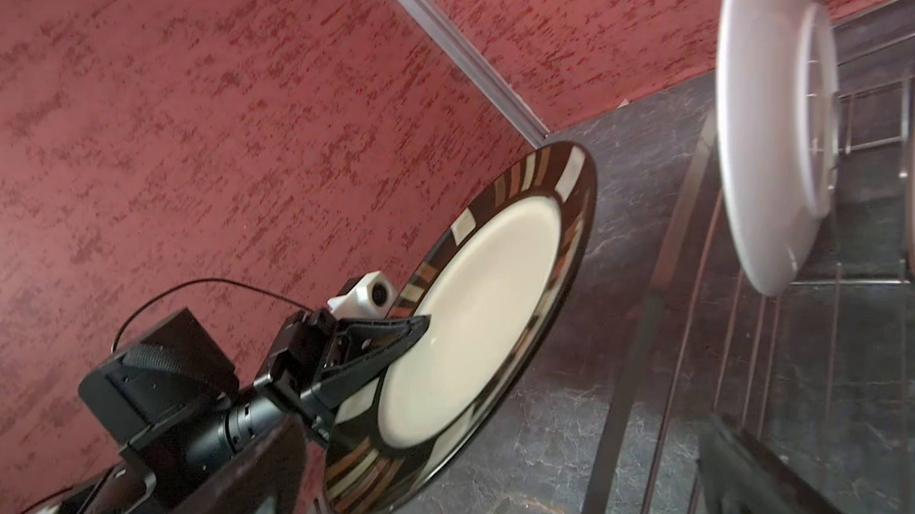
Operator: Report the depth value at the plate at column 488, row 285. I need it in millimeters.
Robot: 264 millimeters
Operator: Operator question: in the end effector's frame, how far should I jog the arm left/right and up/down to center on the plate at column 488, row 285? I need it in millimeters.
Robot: Left by 2 millimeters and down by 73 millimeters
